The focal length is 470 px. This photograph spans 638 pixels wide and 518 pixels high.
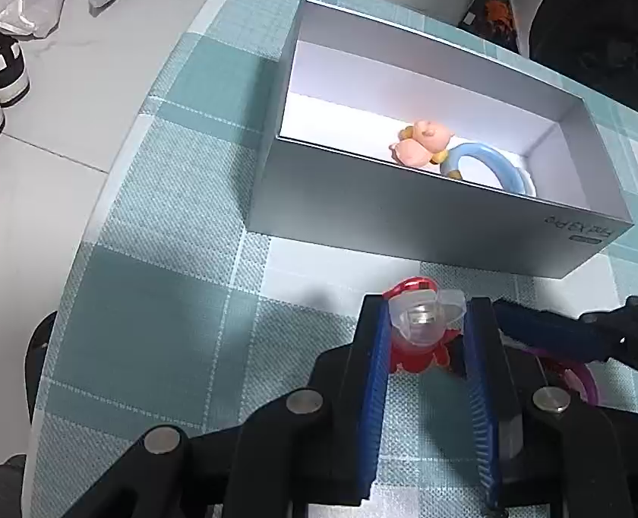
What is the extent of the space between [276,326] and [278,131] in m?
0.080

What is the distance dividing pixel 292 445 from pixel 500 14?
1296 mm

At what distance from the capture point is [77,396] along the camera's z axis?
0.514 ft

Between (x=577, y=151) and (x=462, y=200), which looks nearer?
(x=462, y=200)

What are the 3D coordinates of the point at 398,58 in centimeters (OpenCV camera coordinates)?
(4.0, -10.7, 23.2)

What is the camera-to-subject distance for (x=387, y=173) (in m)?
0.169

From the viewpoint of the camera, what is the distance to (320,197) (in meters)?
0.185

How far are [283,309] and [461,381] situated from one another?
0.086m

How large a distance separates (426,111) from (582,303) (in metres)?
0.149

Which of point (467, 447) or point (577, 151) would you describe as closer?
point (467, 447)

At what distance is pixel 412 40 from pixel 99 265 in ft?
0.610

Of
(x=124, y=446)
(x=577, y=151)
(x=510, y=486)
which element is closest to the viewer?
(x=510, y=486)

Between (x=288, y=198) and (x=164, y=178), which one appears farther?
(x=164, y=178)

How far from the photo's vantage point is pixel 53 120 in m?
0.676

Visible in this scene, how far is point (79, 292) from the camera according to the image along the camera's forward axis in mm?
174

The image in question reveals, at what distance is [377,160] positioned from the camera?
16.4cm

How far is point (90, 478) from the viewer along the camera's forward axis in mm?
144

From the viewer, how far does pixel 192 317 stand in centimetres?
18.5

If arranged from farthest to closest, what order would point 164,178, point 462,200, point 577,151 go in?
point 577,151 → point 164,178 → point 462,200

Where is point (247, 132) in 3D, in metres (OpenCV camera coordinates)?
(-0.038, -0.064, 0.234)

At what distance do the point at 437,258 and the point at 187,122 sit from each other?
5.64 inches

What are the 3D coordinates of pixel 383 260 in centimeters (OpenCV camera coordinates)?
(3.1, 0.1, 22.4)

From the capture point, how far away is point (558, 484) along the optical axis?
0.060 m
